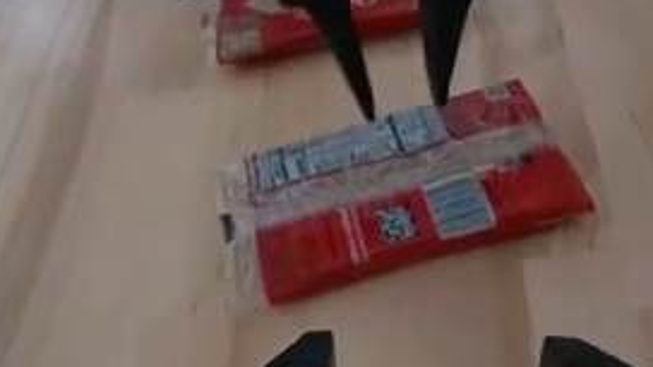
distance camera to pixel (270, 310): 37.4 cm
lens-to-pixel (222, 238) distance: 41.5 cm
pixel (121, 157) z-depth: 48.1 cm
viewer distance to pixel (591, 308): 33.7 cm
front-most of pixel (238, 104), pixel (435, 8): Pixel (435, 8)
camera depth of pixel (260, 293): 38.3 cm
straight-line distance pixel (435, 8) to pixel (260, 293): 16.0 cm
